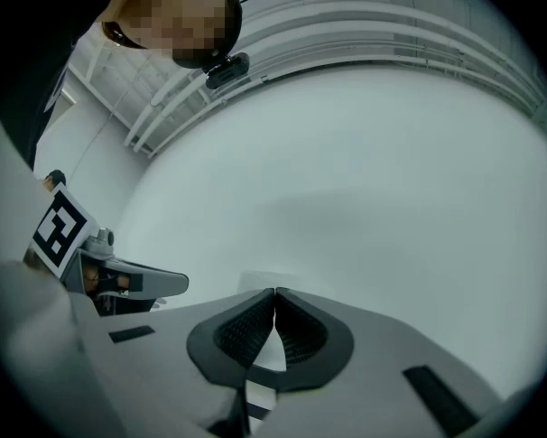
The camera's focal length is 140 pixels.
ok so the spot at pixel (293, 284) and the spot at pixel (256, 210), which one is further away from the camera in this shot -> The spot at pixel (256, 210)
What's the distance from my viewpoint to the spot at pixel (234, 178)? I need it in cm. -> 39.3 cm
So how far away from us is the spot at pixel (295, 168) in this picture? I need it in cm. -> 31.3 cm
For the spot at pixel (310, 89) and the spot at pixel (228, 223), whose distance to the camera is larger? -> The spot at pixel (310, 89)
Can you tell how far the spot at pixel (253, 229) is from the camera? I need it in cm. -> 28.0 cm
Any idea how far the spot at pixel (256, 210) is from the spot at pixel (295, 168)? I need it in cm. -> 13.8 cm
